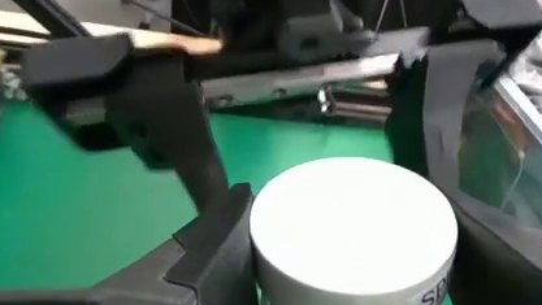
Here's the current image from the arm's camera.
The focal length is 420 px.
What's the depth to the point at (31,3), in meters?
0.405

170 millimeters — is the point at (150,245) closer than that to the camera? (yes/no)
No

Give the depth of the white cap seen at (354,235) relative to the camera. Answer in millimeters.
83

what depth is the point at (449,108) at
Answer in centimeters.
14.3

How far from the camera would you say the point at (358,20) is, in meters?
0.152

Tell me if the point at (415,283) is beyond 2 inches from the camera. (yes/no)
Yes

